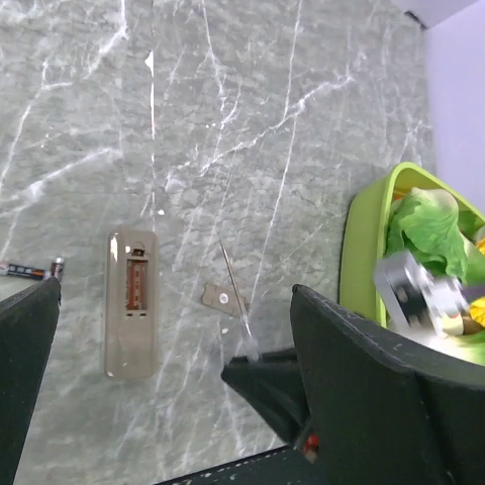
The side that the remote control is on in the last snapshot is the left.
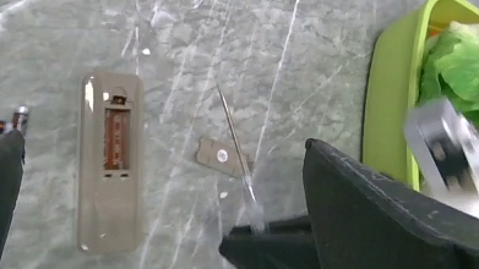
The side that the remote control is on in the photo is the left.
